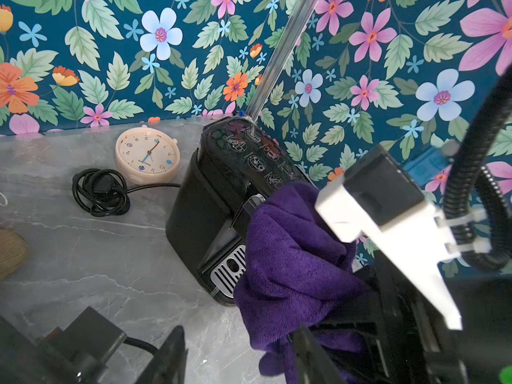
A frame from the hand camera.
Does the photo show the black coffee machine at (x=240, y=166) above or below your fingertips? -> In the photo, the black coffee machine at (x=240, y=166) is above the fingertips.
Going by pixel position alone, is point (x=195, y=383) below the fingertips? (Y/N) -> Y.
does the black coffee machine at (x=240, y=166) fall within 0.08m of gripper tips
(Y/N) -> N
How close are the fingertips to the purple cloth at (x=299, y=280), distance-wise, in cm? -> 7.7cm away.
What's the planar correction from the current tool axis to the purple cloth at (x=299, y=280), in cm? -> You'd move 3.9cm right and 2.9cm down.
